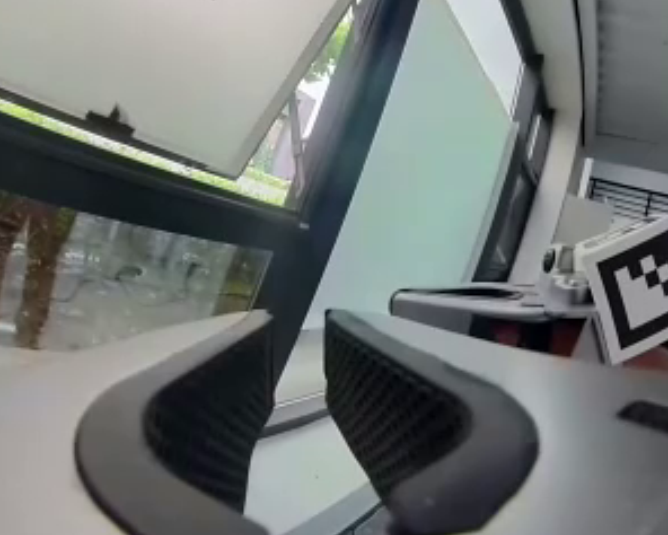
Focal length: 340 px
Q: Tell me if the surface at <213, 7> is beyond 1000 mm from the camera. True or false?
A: false
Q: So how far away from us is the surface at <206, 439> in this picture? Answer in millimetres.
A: about 84 mm
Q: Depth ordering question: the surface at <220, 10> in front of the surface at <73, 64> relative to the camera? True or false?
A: false
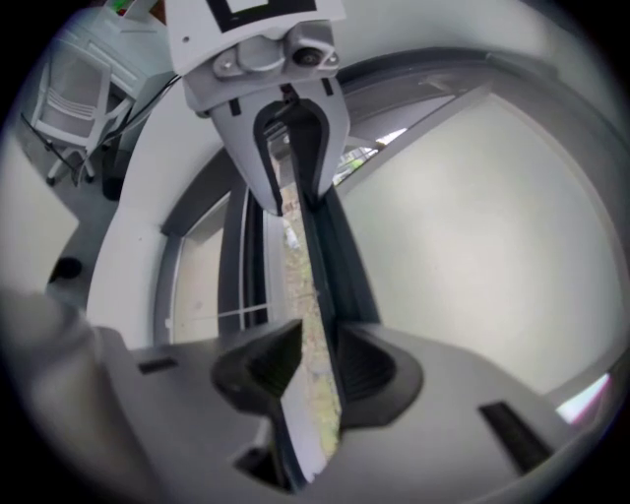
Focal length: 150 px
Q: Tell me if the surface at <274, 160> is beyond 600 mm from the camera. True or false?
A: false
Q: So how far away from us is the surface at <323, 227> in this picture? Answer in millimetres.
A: about 139 mm
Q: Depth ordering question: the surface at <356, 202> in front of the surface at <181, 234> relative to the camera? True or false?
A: true
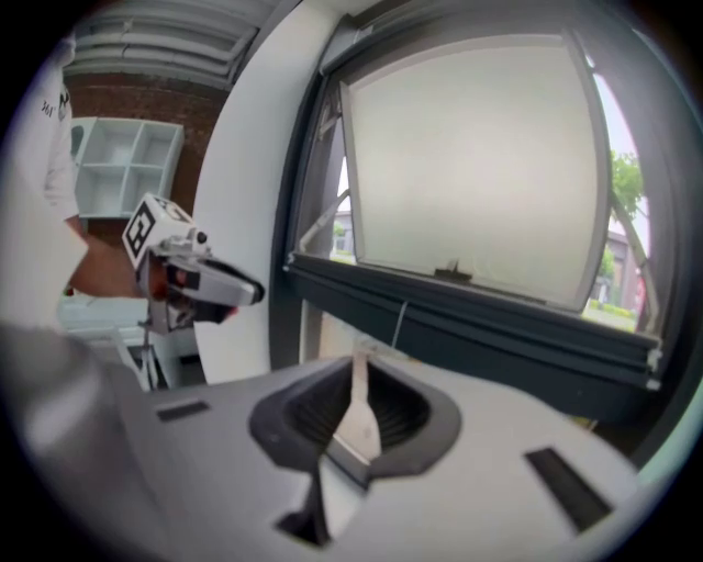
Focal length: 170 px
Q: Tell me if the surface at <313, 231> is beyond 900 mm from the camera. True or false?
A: false
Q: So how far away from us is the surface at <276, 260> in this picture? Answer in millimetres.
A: about 502 mm
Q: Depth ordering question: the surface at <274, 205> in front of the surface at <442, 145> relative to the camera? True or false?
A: false
